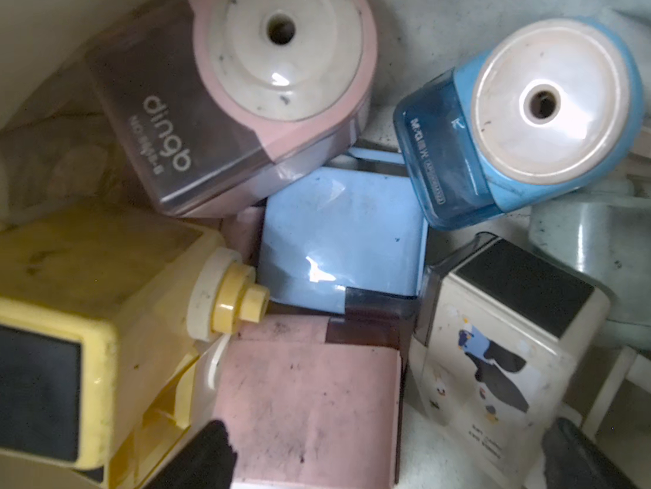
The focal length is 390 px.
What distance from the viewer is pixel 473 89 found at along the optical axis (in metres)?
0.127

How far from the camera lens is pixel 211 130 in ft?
0.436

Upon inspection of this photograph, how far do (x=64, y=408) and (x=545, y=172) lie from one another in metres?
0.149

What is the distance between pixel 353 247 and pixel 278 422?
0.069 m

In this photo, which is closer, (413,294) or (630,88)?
(630,88)

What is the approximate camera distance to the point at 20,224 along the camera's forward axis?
14.5 centimetres

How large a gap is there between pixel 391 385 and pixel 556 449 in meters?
0.073

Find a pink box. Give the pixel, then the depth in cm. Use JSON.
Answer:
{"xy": [310, 399], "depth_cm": 15.4}

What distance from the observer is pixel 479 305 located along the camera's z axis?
0.419ft

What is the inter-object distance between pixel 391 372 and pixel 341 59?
107mm

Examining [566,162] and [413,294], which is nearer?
[566,162]

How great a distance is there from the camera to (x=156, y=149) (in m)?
0.137

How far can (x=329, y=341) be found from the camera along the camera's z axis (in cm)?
16.1

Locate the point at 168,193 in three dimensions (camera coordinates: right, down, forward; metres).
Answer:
(-0.049, -0.016, 0.138)

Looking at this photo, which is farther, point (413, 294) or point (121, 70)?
point (413, 294)

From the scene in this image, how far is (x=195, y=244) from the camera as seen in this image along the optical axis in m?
0.147

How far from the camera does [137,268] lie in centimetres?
13.2

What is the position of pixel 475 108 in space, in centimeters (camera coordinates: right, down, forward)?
(5.2, -4.4, 12.7)
